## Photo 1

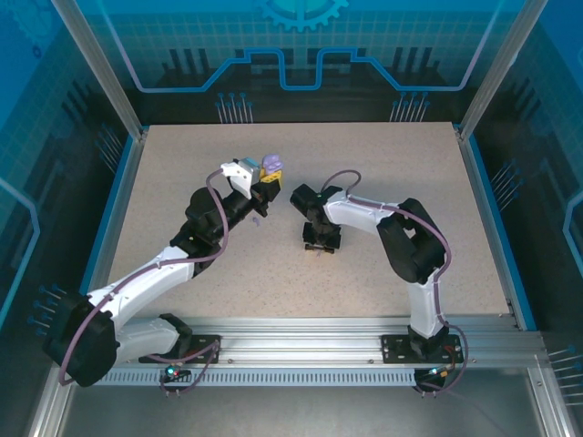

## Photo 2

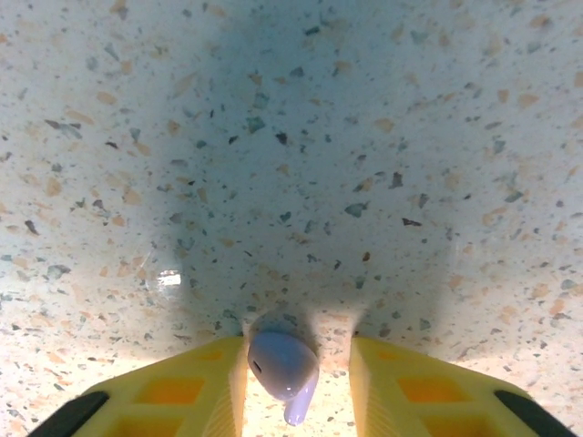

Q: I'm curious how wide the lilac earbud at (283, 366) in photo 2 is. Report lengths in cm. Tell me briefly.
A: 1.5 centimeters
